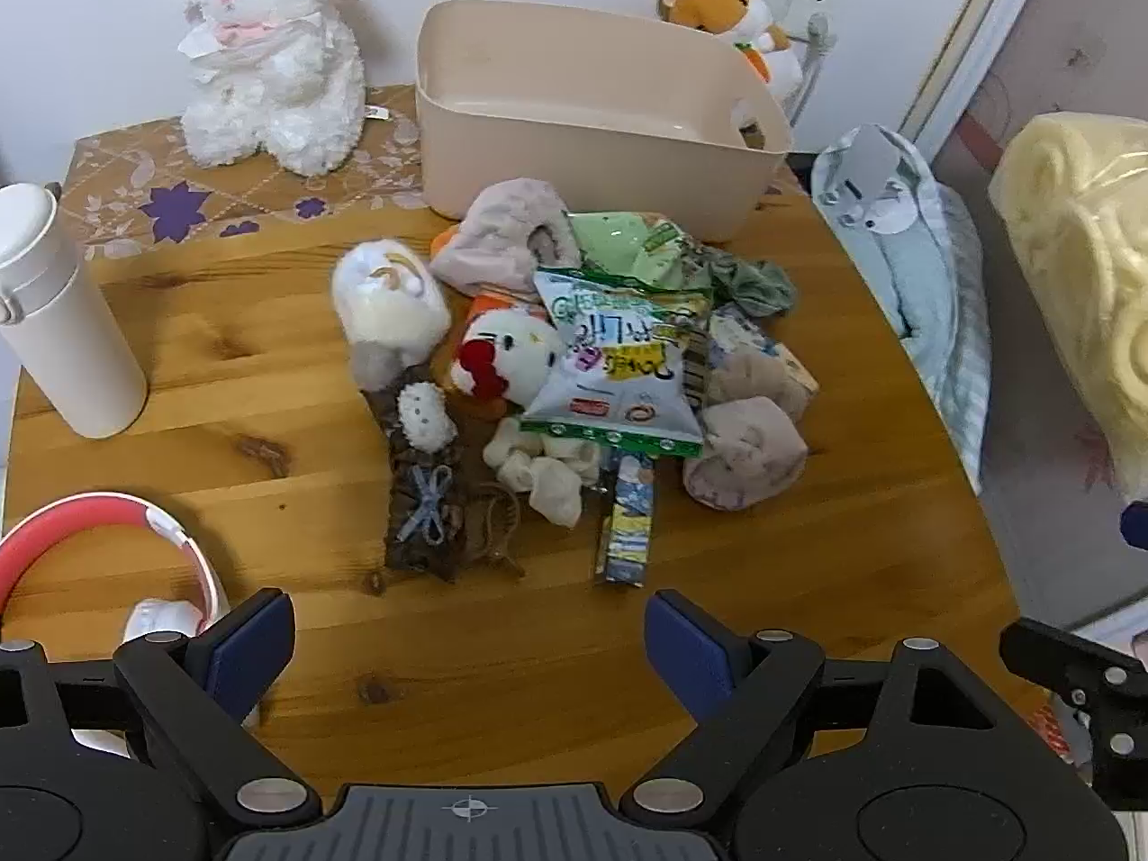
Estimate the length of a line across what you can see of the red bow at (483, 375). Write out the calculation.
Physical size ≈ 3.9 cm
Opposite edges: (471, 340), (492, 399)
Size in the image = √((492 − 471)² + (399 − 340)²) = 63 px
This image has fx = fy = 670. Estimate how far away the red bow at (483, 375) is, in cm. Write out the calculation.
Distance = focal length × physical size ÷ size in the image = 670 × 3.9 ÷ 63 = 41.5 cm
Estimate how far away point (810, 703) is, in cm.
8.6
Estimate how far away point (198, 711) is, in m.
0.076
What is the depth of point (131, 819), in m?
0.053
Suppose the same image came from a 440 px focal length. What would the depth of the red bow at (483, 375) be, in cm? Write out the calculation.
Distance = focal length × physical size ÷ size in the image = 440 × 3.9 ÷ 63 = 27.2 cm
